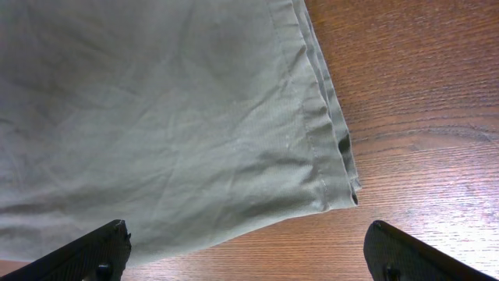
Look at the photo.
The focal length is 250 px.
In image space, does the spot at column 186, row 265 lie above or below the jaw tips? below
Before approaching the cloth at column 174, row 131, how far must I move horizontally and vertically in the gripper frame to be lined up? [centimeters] 6.9 left, then 2.0 down
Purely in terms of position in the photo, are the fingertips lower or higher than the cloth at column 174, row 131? lower
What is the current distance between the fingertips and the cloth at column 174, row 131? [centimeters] 16.3
